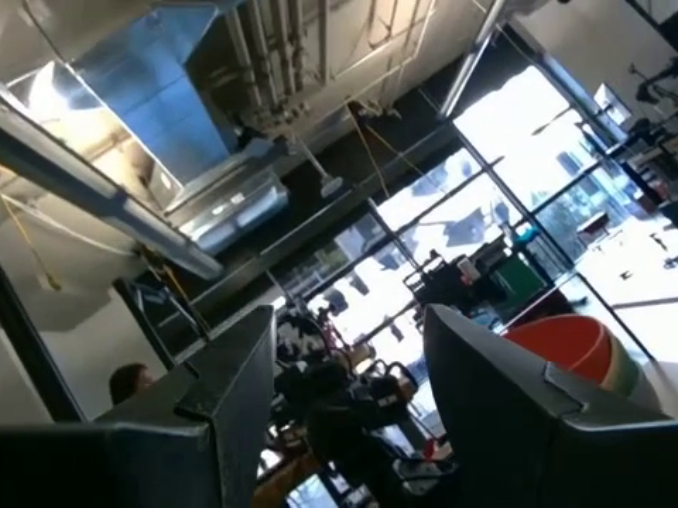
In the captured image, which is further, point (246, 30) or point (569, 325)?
point (246, 30)

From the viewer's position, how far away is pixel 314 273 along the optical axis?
433.9 centimetres

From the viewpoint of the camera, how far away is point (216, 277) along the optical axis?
4.305 meters

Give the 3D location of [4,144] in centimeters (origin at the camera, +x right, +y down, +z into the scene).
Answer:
(-125.7, -41.2, 165.6)

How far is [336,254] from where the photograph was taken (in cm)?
435.1

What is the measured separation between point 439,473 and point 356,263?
141.02 inches

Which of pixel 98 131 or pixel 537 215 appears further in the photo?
pixel 537 215

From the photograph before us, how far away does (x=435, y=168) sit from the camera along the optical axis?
436.4 centimetres

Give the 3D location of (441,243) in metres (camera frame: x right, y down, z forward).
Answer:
(0.925, -0.096, 4.234)

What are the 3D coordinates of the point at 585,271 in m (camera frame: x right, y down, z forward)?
(2.045, 0.147, 3.904)

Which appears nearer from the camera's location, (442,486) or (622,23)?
(442,486)

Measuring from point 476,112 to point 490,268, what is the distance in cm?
172.4

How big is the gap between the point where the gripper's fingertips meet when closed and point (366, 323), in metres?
4.122

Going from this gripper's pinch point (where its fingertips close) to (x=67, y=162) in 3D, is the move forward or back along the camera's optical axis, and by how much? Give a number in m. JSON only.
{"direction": "forward", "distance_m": 1.863}

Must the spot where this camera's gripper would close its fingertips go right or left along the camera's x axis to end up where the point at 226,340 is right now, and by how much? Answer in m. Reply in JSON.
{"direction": "left", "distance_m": 0.026}

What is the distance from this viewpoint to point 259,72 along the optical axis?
327.1 centimetres

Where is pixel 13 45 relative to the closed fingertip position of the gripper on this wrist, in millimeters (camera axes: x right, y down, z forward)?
(-1415, -921, 1797)

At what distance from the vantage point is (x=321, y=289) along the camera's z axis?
4299 mm

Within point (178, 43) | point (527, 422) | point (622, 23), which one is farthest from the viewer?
point (622, 23)

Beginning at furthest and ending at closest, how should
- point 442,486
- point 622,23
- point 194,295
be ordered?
point 194,295 → point 622,23 → point 442,486

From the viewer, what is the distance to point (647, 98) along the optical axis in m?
3.531

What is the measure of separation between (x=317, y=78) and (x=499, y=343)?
3.865 metres

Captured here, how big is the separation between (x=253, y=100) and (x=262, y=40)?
20.42 inches

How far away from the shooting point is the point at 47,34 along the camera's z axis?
1961 mm

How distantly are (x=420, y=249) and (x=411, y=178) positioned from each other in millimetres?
683

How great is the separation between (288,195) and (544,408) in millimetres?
4478

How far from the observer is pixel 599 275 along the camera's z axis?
151.26 inches
